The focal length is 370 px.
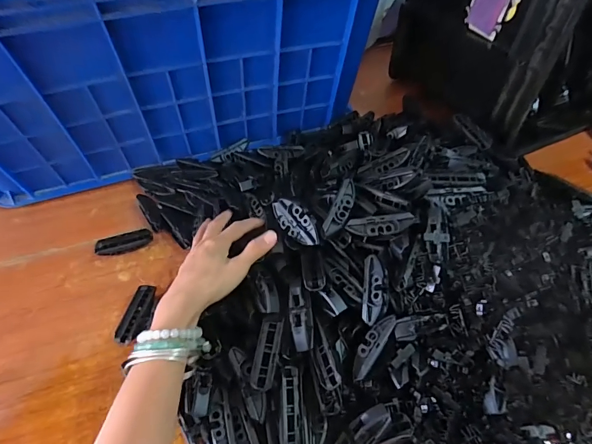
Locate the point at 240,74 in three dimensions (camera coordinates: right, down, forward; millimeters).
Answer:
(-76, -201, 505)

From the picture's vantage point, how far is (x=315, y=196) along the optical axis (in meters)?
0.484

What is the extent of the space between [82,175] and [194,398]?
39.4 cm

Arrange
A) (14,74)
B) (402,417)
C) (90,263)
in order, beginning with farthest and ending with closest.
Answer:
(90,263)
(14,74)
(402,417)

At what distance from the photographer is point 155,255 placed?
49.3 cm

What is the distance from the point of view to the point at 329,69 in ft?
1.776

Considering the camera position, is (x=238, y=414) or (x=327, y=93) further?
(x=327, y=93)

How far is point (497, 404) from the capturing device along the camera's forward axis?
323mm

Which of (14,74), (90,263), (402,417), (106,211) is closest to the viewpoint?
(402,417)

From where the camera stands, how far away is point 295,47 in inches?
19.27

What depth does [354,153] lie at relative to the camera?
50.5 cm

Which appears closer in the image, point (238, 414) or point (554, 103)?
point (238, 414)

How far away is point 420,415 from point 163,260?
348 mm

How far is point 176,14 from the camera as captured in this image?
0.399 m

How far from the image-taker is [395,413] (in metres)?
0.325

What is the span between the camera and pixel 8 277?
18.50 inches

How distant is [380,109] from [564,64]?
31.4cm

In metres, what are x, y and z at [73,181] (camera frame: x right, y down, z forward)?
(-0.338, -0.062, 0.562)

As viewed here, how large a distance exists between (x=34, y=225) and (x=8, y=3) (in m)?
0.316

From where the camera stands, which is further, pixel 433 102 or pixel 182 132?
pixel 433 102

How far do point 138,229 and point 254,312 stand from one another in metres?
0.243

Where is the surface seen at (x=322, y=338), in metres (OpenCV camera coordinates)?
(0.025, 0.112, 0.355)

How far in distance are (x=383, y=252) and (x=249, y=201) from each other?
0.185m
